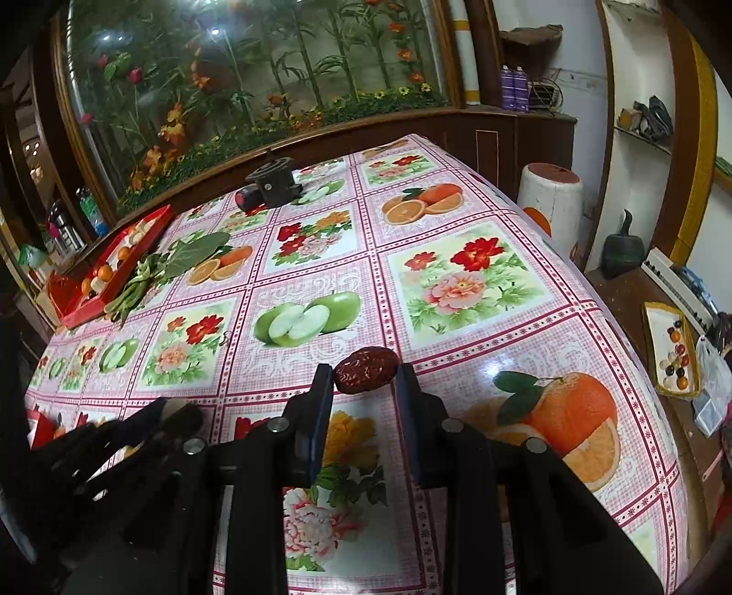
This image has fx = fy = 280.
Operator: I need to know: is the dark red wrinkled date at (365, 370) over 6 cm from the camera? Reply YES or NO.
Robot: YES.
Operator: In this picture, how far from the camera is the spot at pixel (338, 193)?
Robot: Approximately 33.6 cm.
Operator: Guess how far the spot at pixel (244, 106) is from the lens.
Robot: Roughly 85.2 cm from the viewpoint.
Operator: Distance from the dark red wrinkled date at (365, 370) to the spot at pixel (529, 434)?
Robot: Around 8.0 cm.
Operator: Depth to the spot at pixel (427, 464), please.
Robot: Somewhere near 6.6 cm.
